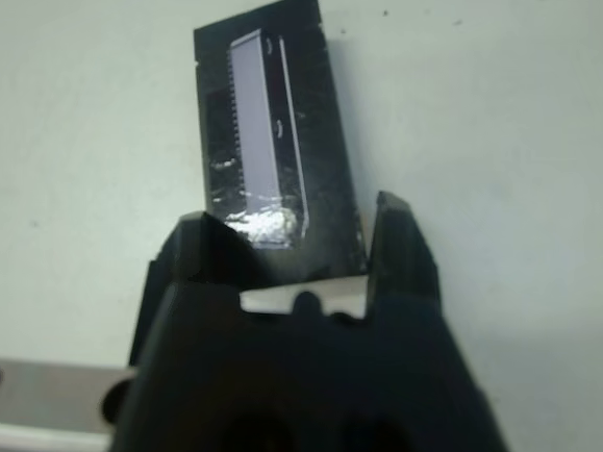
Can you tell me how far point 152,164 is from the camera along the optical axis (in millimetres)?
145

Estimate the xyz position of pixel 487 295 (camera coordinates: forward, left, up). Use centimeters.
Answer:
(11.1, -6.5, -2.4)

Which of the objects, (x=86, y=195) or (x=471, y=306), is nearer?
(x=471, y=306)

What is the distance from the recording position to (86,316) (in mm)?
133

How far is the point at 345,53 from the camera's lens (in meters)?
0.143

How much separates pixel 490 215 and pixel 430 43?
0.253 feet

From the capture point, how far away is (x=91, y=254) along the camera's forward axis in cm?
13.9

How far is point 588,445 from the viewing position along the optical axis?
0.096 metres

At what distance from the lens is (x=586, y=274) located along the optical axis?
0.106 m

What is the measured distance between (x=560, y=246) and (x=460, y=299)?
1.48 inches

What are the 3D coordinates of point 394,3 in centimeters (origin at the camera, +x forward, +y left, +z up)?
(14.3, -4.2, 10.0)

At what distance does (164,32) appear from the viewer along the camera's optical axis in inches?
6.36

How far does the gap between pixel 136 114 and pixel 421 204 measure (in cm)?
14.2

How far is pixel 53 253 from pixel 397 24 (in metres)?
0.193

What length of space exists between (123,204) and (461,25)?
6.66 inches

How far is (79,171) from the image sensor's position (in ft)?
0.492

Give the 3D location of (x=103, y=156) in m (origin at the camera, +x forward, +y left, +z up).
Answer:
(0.150, 0.100, 0.035)

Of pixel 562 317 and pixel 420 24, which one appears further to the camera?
pixel 420 24

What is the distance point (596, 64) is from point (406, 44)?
0.071m

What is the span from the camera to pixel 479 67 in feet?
0.422
